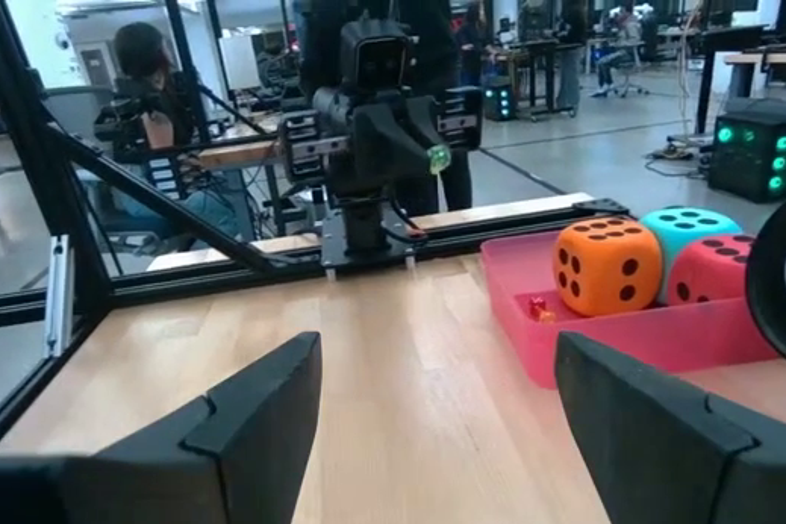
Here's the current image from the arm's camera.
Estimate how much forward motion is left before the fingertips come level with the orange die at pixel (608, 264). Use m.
0.332
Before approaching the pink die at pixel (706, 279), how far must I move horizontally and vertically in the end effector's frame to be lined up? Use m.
right: 0.246; down: 0.097
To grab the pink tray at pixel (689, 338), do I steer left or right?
right
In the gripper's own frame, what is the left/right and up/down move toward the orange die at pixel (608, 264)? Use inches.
right: 7.2; down: 4.0
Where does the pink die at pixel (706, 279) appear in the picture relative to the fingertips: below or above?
above
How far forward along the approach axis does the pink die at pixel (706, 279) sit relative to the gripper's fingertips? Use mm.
284
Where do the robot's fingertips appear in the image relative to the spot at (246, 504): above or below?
above
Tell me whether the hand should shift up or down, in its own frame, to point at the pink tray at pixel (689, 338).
down
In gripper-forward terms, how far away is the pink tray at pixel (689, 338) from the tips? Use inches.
9.8
